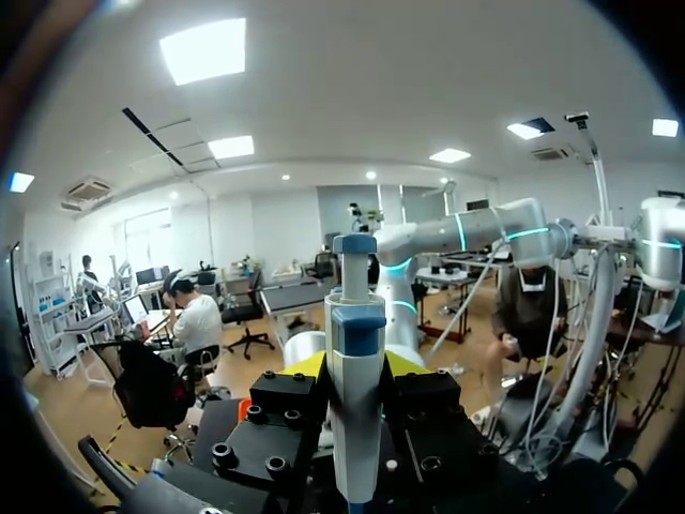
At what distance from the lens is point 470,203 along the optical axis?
5932 mm

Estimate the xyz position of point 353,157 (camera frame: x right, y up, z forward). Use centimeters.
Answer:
(0.8, 199.7, 379.3)

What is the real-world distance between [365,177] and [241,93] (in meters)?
3.736

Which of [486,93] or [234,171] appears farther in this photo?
[234,171]

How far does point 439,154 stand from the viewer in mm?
3680

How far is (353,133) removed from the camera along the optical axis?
9.034 feet

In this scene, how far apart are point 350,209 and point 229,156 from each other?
211.3 cm

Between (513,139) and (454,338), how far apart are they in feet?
10.580

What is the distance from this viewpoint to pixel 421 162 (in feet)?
13.791

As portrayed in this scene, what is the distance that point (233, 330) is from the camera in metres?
3.093

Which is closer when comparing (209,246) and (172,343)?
(172,343)

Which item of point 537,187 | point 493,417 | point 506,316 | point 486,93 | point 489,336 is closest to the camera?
point 493,417

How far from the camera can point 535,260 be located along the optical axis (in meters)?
0.445

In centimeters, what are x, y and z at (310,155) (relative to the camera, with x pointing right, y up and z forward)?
(-70.6, 186.9, 342.0)

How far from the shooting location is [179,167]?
95.48 inches

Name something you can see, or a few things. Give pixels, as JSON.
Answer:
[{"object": "pipette", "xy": [353, 407]}]

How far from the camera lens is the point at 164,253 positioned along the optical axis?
3.937 meters

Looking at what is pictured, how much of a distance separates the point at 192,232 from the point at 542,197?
324.14 inches
